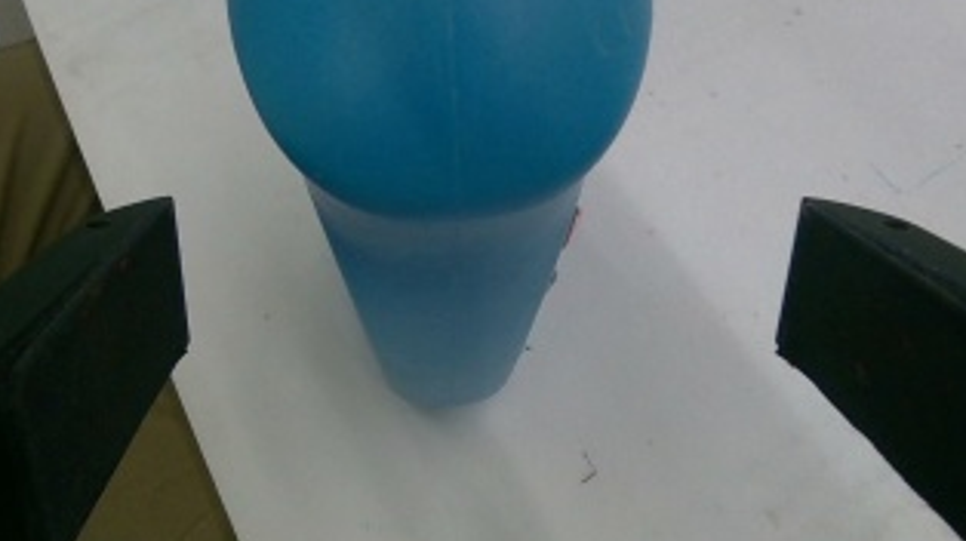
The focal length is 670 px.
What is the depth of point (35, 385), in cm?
6.1
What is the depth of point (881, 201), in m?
0.241
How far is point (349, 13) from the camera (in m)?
0.069
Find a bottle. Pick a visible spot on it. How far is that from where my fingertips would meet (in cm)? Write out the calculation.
Where the fingertips would meet: pixel (470, 225), depth ≈ 11.2 cm
Bottle: pixel (444, 81), depth ≈ 6.9 cm
Ahead = object depth − fingertip depth = 6.9 − 11.2 = -4.3 cm
Right of the fingertips ≈ -0.6 cm
Down from the fingertips ≈ -1.7 cm
Distance = √(ahead² + right² + down²) = √((-4.3)² + (-0.6)² + (-1.7)²) = 4.7 cm
